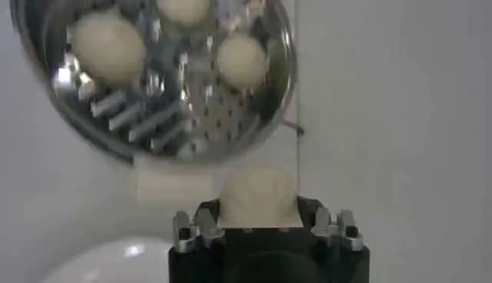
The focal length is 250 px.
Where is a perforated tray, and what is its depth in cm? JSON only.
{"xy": [184, 115], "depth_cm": 33.0}
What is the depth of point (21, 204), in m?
0.353
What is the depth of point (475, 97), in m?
0.882
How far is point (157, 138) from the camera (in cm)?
31.0
